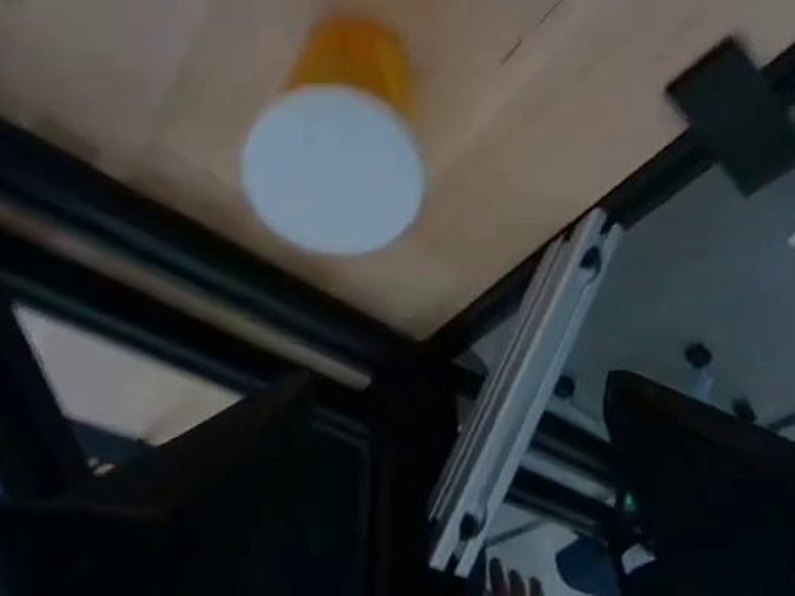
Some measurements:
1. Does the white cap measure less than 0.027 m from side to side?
No
